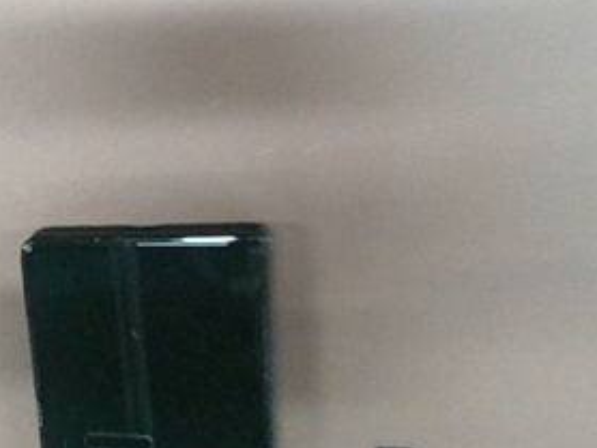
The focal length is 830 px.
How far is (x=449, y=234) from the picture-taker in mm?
235

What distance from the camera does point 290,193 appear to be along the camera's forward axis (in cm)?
23.0

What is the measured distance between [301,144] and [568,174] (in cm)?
7.1

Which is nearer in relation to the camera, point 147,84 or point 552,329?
point 147,84

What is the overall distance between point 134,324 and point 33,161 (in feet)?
0.18

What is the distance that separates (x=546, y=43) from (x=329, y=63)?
2.17 inches

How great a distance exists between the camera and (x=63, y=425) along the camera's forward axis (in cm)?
24.3

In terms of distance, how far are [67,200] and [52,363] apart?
4.8 cm

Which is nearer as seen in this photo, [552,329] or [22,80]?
[22,80]

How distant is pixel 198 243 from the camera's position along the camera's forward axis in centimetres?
22.4

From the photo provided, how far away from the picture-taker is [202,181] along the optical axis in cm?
22.8

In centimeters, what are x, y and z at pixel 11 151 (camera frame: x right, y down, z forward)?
(-8.0, -2.0, 22.3)

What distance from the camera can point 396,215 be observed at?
0.23 meters

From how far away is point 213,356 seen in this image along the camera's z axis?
0.773 ft

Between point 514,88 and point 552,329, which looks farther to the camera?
point 552,329

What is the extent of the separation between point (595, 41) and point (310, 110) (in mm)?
74

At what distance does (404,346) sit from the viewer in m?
0.25

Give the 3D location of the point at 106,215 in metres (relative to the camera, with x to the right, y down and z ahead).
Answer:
(-0.054, -0.002, 0.229)

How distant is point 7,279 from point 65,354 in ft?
0.09

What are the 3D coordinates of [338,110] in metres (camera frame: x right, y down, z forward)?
(0.010, -0.030, 0.223)

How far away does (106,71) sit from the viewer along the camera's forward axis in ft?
0.71
